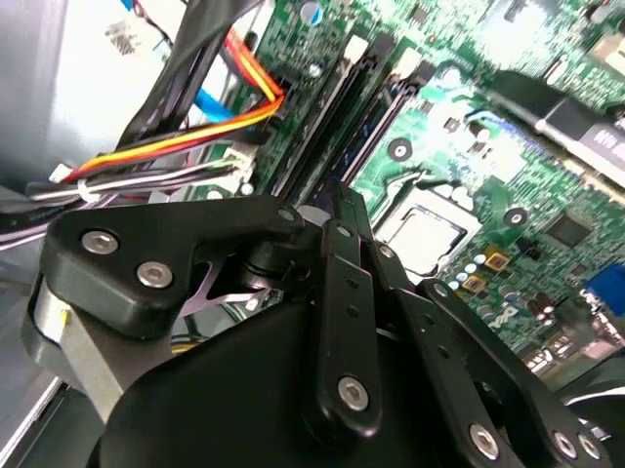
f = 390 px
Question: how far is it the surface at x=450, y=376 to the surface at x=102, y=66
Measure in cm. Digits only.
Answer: 20.6

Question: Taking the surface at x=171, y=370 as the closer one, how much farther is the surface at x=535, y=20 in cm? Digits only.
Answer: 9.5

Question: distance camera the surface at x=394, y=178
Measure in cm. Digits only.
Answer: 19.6

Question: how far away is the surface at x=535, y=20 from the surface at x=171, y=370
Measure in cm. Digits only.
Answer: 18.3

